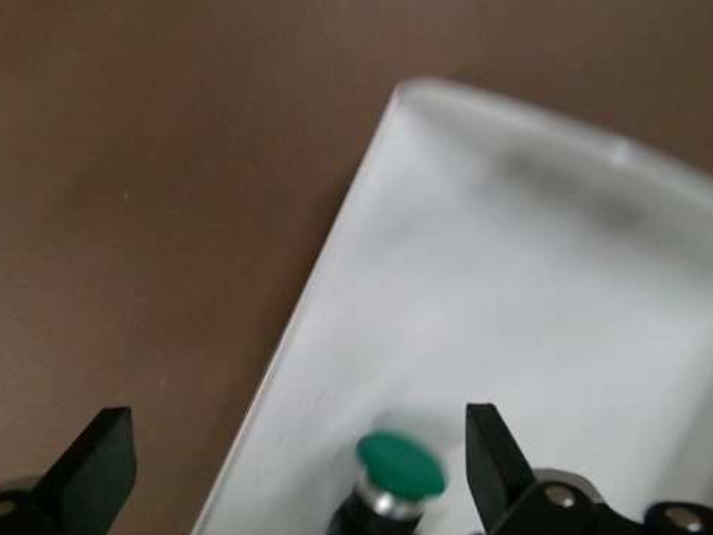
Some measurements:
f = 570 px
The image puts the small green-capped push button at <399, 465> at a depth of 9 inches.
